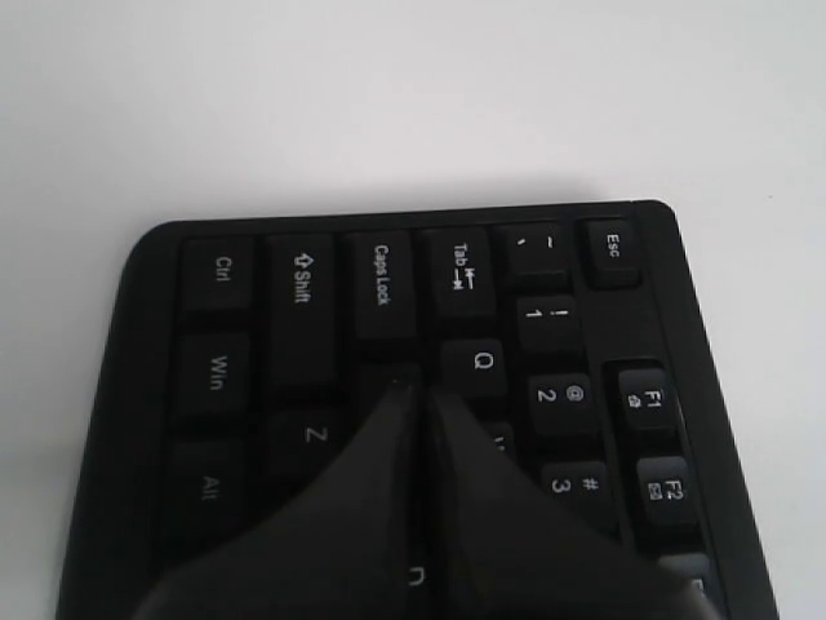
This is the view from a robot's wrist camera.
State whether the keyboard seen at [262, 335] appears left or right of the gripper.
left

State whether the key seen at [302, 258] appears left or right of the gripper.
left

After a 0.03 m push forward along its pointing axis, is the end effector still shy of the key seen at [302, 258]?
Yes.

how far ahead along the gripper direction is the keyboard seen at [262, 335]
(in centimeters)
3.2

